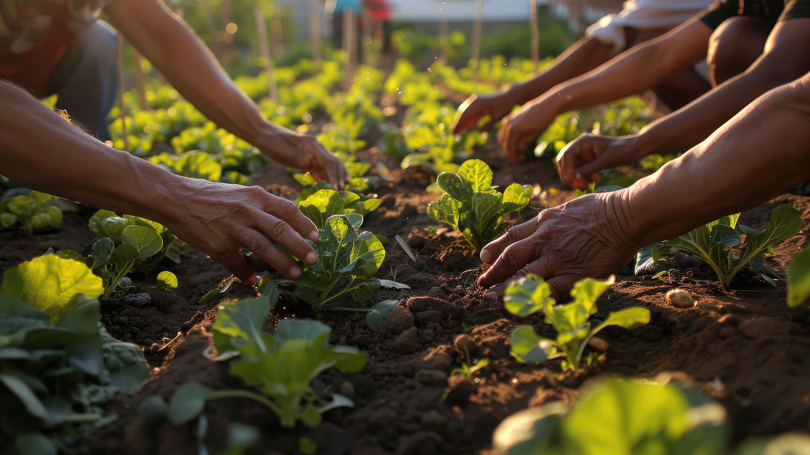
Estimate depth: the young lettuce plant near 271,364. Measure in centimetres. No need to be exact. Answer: 55
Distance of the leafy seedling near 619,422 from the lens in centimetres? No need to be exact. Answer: 43
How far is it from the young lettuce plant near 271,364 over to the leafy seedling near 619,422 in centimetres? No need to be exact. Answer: 27
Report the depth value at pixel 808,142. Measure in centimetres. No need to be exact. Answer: 64
